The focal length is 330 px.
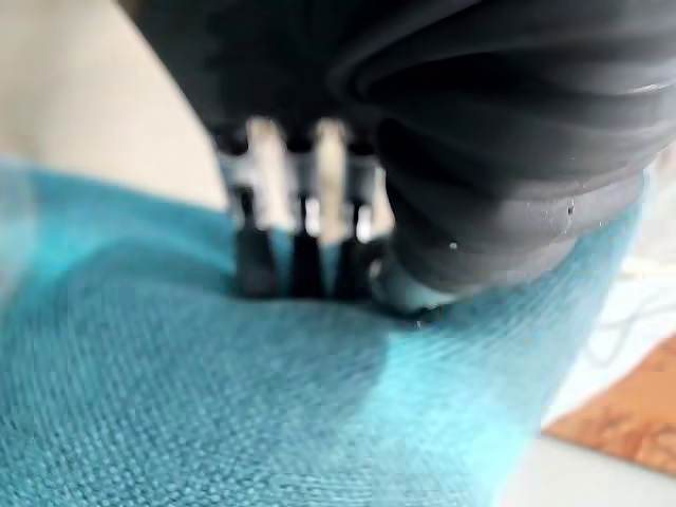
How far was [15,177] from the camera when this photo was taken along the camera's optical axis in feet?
0.371

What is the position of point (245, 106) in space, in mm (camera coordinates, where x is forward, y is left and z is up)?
(85, 26, 43)

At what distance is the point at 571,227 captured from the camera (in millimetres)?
63

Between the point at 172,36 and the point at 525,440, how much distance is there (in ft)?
0.448

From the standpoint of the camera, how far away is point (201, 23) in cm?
6.8

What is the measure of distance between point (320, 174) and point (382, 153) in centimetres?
5.6

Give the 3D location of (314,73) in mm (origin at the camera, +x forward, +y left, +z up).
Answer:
(76, 7, 46)

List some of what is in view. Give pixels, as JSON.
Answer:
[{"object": "blue cloth", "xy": [264, 402]}]

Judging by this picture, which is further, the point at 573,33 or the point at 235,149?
the point at 235,149

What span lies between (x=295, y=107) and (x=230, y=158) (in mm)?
26

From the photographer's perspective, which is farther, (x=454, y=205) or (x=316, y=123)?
(x=316, y=123)

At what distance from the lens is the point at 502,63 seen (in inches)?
1.87

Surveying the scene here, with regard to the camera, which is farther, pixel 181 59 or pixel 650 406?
pixel 650 406

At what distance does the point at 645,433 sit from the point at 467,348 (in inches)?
32.33

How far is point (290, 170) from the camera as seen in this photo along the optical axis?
0.355ft

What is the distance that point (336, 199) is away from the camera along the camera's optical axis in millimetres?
127

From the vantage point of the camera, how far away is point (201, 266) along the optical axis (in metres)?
0.108

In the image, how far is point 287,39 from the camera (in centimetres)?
6.9
